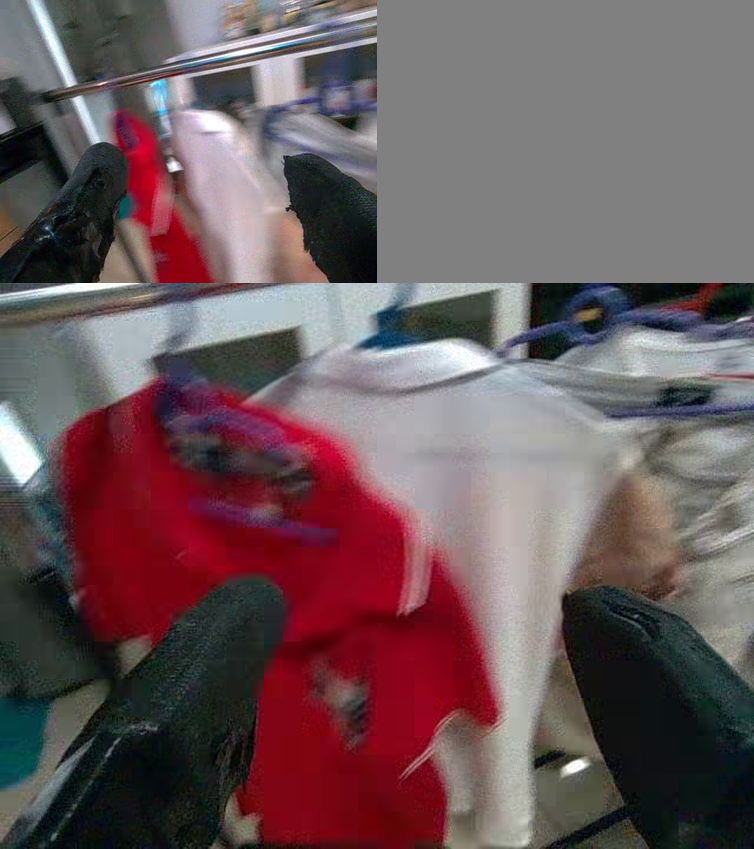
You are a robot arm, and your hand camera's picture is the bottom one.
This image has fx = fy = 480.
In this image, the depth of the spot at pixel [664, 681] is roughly 7cm.
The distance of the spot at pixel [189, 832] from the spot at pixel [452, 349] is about 33cm.
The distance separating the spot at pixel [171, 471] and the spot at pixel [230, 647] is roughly 32cm.
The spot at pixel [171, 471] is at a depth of 36cm.
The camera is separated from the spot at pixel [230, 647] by 7cm.
